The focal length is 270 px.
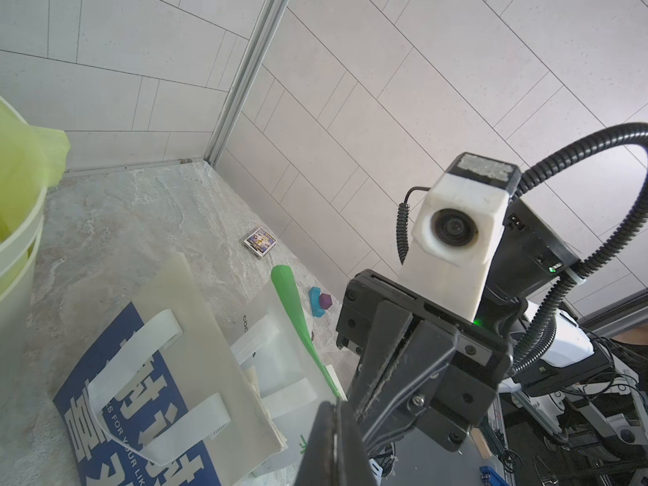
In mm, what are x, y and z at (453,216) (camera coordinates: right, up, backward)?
(69, 13, -141)

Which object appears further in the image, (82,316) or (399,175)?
(399,175)

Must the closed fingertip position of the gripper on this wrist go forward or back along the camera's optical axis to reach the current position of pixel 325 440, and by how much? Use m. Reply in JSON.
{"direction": "back", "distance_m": 0.022}

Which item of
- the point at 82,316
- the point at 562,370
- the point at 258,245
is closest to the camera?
the point at 562,370

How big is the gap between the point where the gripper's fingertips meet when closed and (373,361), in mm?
45

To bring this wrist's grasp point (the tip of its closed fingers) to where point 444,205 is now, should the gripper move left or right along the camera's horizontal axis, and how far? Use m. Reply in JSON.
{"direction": "right", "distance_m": 0.059}

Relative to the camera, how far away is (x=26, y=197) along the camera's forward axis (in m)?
0.213

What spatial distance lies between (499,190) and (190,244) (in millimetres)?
620

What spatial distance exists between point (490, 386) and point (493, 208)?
95 millimetres

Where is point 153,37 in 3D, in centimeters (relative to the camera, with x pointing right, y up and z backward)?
(-30.8, 34.9, -52.0)

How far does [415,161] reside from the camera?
2.114 ft

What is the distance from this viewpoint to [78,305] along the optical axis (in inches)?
16.82

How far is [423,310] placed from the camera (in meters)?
0.150

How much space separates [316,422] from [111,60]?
653 millimetres

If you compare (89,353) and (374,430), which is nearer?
(374,430)

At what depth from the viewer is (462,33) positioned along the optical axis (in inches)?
21.09

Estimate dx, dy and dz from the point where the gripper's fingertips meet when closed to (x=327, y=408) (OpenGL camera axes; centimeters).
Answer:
(-0.3, 0.4, 0.7)

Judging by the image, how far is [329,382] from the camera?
28.8cm

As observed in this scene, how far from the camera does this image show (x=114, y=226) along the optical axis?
0.541 meters

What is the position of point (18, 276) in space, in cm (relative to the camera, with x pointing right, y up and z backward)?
(-21.0, -2.2, -19.3)

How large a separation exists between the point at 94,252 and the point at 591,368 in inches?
31.43

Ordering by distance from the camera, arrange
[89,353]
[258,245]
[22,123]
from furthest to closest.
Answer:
[258,245]
[89,353]
[22,123]

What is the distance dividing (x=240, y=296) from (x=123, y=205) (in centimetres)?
29.5

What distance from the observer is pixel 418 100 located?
602 millimetres

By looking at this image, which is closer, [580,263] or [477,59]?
[580,263]

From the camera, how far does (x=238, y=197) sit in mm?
824

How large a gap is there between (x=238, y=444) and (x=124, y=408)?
0.478 feet
